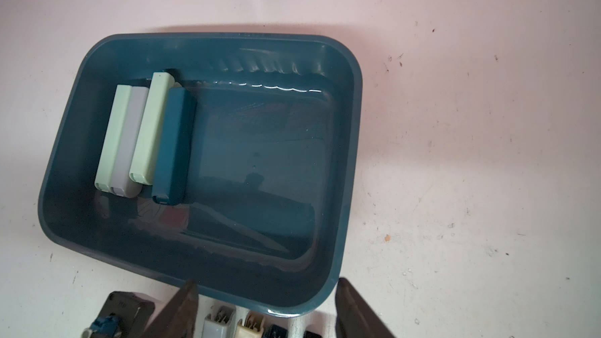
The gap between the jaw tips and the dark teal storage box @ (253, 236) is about 0.18 meters.
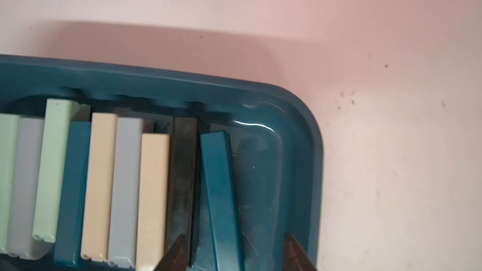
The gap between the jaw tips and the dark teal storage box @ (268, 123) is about 0.15 meters.
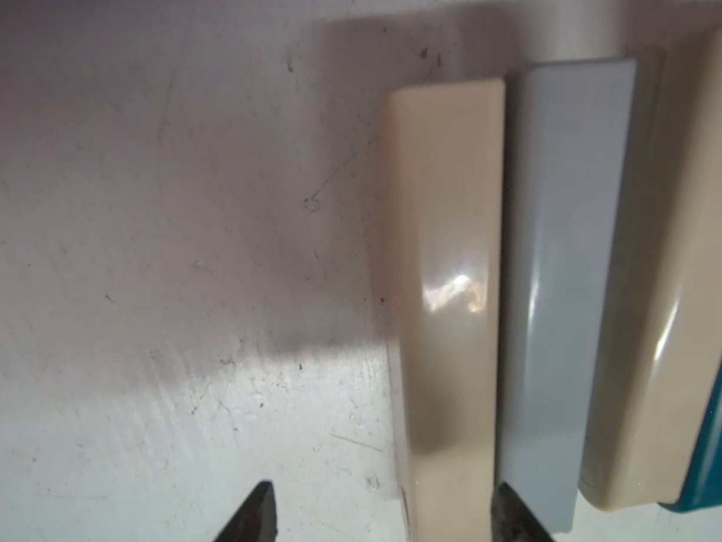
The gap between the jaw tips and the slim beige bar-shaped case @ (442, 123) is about 0.08 meters.
